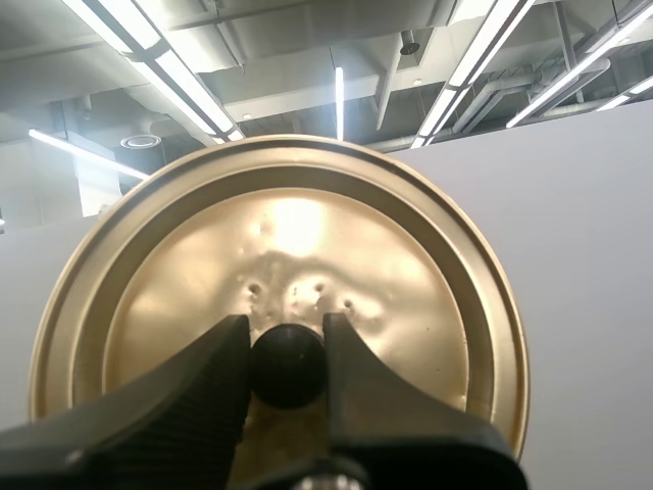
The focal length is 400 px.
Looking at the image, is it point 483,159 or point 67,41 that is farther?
point 67,41

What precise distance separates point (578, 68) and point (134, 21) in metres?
3.280

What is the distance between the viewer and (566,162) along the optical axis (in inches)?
17.71

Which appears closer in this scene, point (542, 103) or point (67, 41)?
point (67, 41)

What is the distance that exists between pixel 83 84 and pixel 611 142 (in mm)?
2902

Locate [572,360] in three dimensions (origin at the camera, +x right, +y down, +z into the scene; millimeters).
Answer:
(267, 131, 438)

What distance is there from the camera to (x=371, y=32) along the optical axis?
2.329 meters

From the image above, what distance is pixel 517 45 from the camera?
10.810ft

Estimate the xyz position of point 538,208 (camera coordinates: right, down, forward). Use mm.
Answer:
(232, -40, 449)

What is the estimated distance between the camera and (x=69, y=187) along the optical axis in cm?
335.2

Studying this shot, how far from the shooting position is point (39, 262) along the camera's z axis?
479mm

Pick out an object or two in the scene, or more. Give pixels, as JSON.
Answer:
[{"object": "lid", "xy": [287, 235]}]

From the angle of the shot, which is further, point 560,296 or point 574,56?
point 574,56

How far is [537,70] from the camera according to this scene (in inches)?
152.74

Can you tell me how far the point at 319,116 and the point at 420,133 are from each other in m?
1.062

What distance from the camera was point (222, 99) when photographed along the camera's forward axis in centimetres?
330.5

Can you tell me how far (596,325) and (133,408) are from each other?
49.9 cm

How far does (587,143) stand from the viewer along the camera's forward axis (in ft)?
1.475
